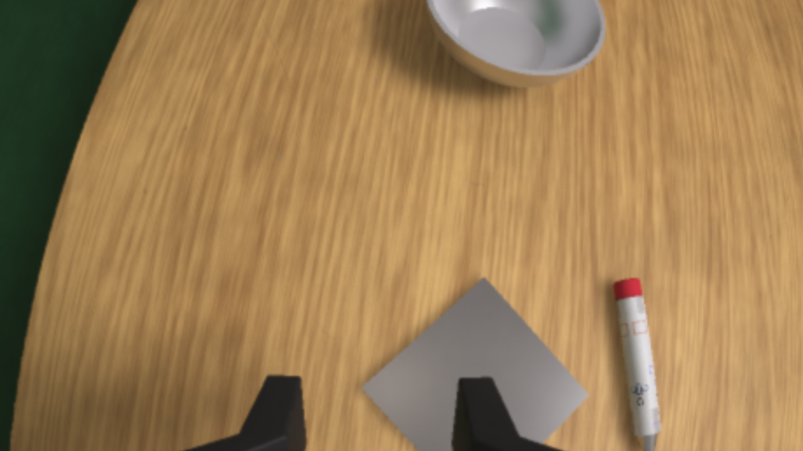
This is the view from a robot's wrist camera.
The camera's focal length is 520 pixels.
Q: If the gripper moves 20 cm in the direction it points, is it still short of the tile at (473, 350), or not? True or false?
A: false
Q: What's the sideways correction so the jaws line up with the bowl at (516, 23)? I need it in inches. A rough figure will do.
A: It's 3 in to the right.
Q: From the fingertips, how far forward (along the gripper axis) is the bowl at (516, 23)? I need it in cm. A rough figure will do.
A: That'd be 22 cm.
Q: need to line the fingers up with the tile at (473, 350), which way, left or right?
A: The tile at (473, 350)? right.
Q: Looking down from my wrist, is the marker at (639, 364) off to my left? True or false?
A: false
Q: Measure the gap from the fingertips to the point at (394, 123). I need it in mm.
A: Around 184 mm, I'd say.
